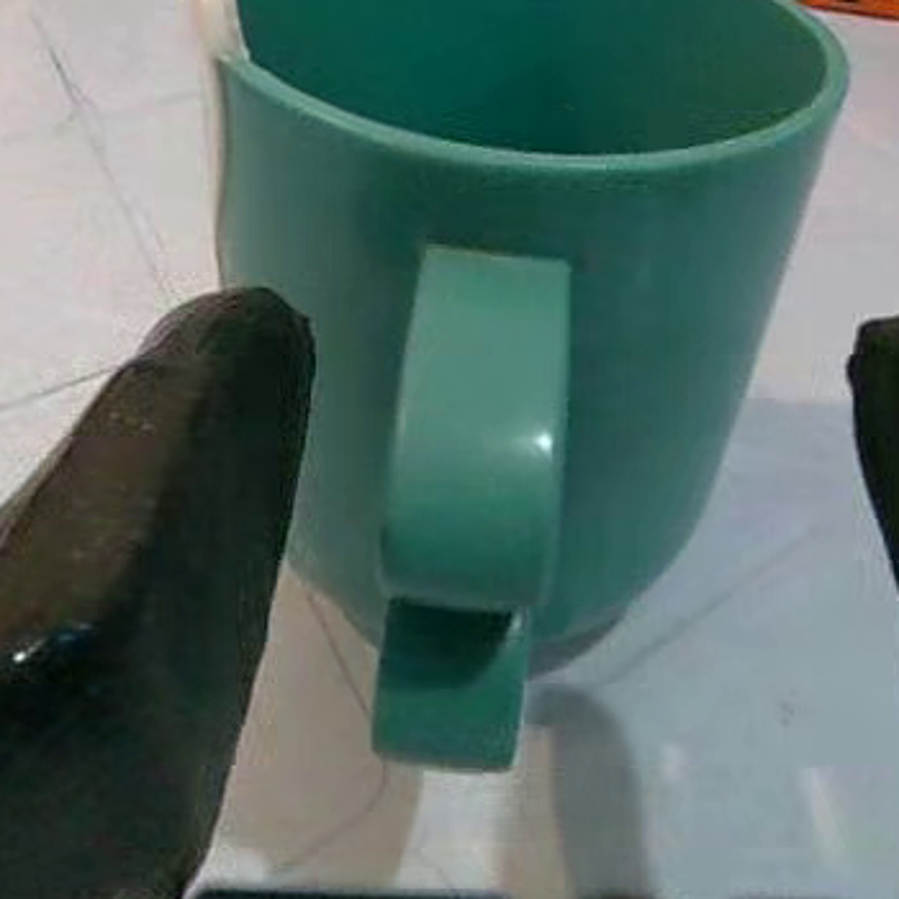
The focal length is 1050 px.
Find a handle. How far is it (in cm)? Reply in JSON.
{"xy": [473, 494], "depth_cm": 8.5}
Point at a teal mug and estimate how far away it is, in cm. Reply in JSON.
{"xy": [491, 68], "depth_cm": 18.0}
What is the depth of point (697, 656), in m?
0.167
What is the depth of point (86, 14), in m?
0.334
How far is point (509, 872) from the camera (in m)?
0.137
